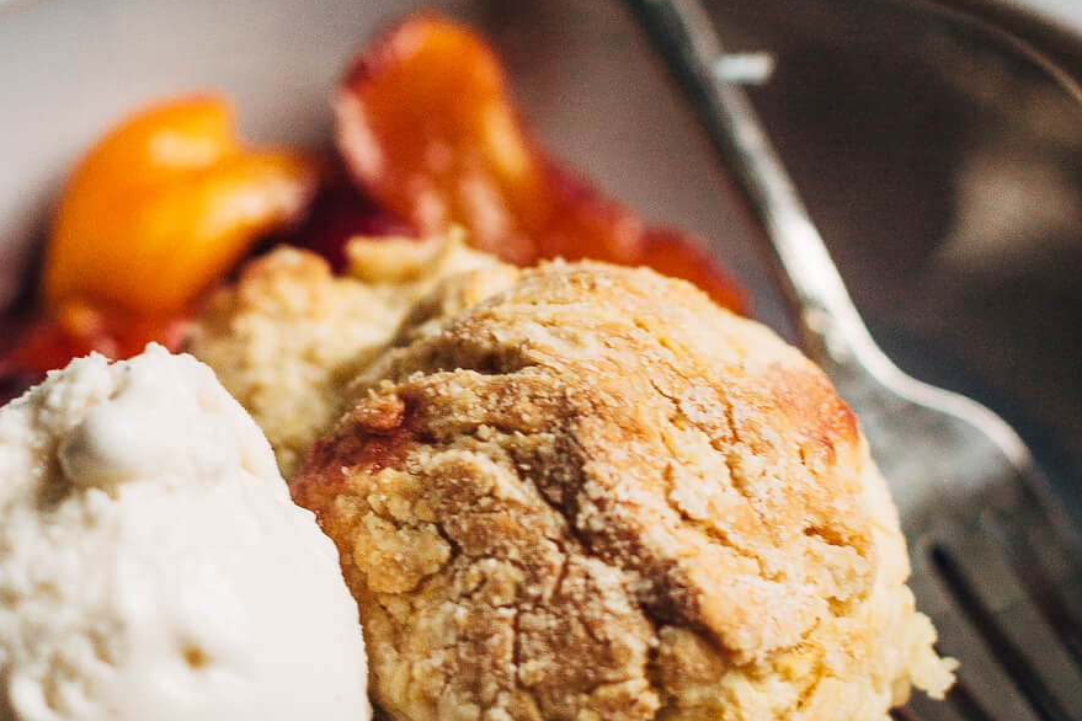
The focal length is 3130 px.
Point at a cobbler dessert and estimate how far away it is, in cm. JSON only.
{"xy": [345, 629], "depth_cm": 28.5}
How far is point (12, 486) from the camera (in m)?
0.282
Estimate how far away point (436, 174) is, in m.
0.360
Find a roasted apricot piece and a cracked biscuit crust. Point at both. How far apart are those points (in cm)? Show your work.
Roasted apricot piece: at (486, 161), depth ≈ 35.9 cm
Cracked biscuit crust: at (614, 583), depth ≈ 28.5 cm
Offset across the image ≈ 3.8 cm
Depth offset = 35.9 − 28.5 = 7.4 cm
Straight-line distance = √(offset across the image² + depth offset²) = √(3.8² + 7.4²) = 8.3 cm
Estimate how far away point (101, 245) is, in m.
0.356
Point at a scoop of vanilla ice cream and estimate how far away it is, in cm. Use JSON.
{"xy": [95, 682], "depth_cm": 27.1}
